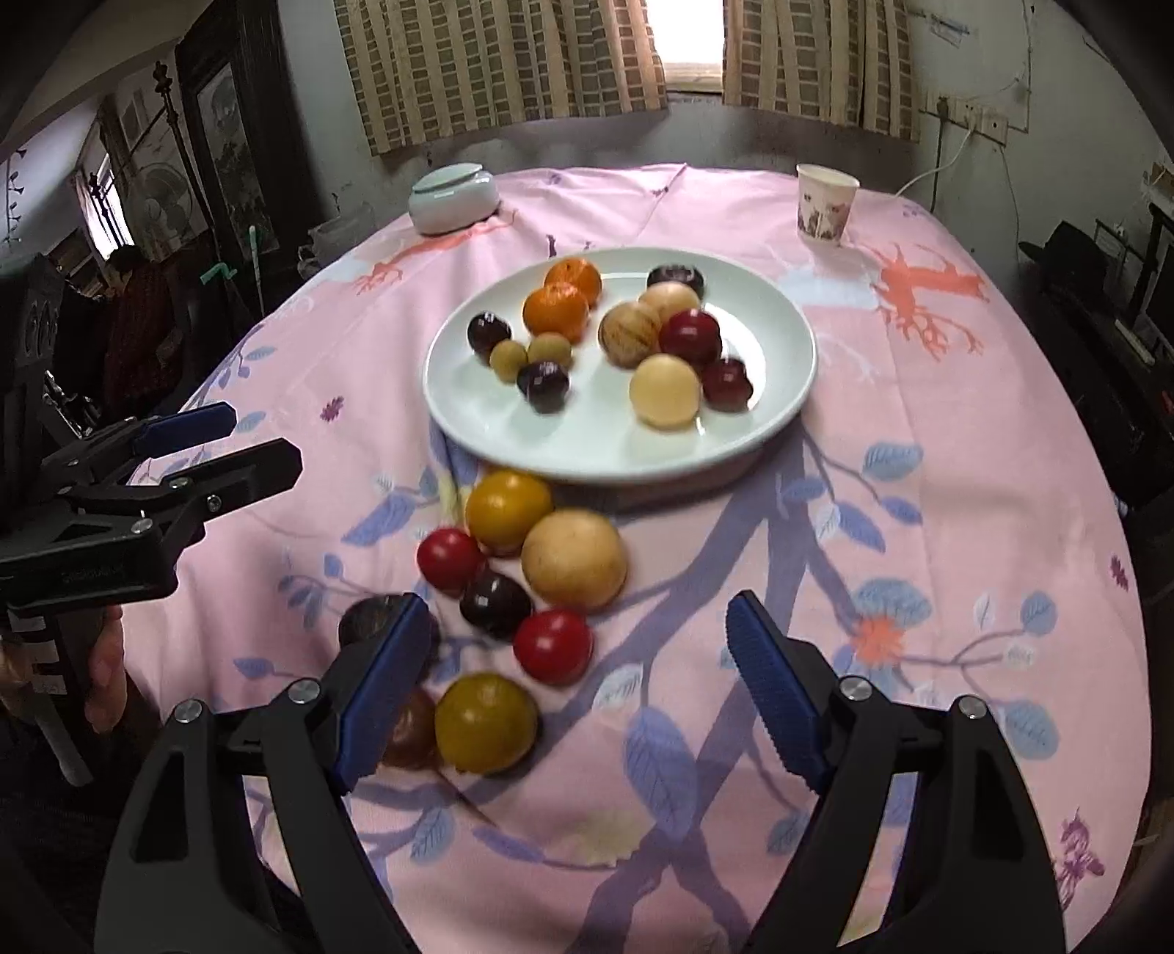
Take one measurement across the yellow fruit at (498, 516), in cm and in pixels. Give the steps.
Actual size ≈ 3.9 cm
Edge pixels: (478, 540), (532, 476)
Apparent size = sqrt((532 - 478)^2 + (540 - 476)^2) = 84 px
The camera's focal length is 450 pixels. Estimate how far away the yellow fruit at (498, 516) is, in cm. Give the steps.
Depth = focal length * actual size / apparent size = 450 * 3.9 / 84 = 20.9 cm
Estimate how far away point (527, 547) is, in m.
0.193
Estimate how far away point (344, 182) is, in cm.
123.6
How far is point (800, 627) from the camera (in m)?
0.173
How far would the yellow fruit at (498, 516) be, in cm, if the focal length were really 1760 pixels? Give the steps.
Depth = focal length * actual size / apparent size = 1760 * 3.9 / 84 = 81.7 cm
